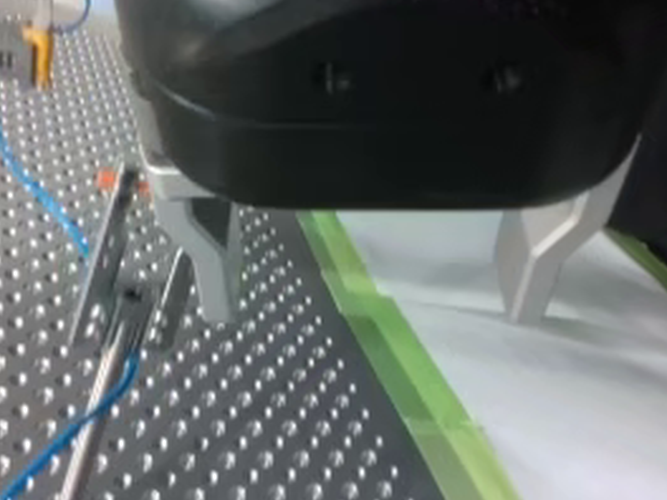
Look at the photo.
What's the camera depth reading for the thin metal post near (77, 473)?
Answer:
26.8 cm
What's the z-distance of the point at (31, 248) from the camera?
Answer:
44.1 cm
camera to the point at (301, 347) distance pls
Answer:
45.6 cm
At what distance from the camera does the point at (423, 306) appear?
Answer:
55.5 cm
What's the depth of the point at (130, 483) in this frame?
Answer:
32.9 cm
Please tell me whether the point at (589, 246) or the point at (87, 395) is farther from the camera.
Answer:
the point at (589, 246)
